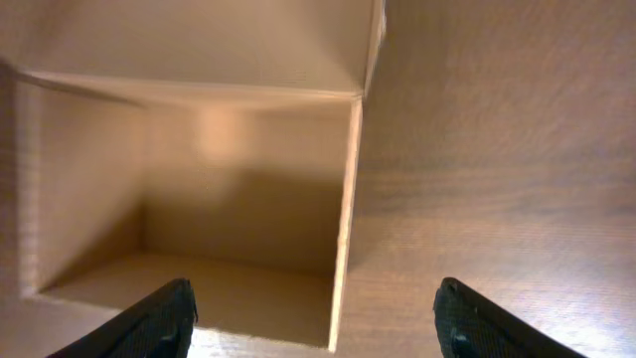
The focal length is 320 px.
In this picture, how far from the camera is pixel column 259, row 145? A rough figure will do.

28 cm

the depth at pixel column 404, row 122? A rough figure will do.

26 cm

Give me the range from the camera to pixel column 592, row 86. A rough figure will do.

23 cm

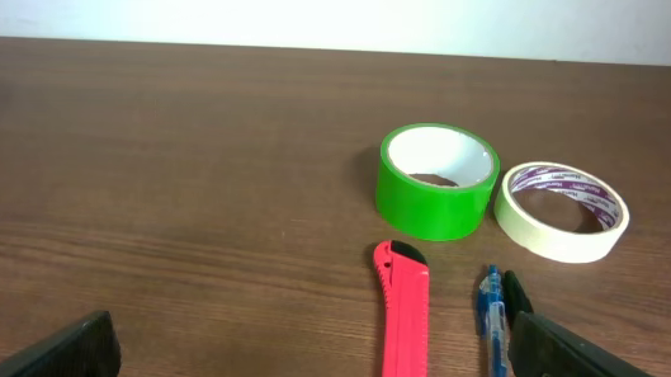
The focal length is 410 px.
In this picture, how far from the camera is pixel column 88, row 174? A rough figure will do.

37 cm

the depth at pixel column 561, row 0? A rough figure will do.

54 cm

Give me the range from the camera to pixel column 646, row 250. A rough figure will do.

32 cm

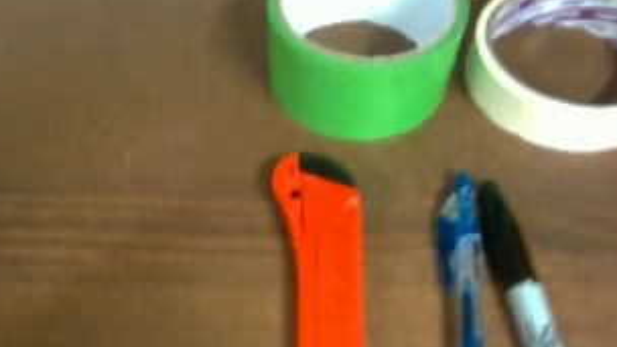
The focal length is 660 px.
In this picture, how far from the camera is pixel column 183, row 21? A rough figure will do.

37 cm

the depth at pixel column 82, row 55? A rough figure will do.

35 cm

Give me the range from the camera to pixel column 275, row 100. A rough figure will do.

34 cm

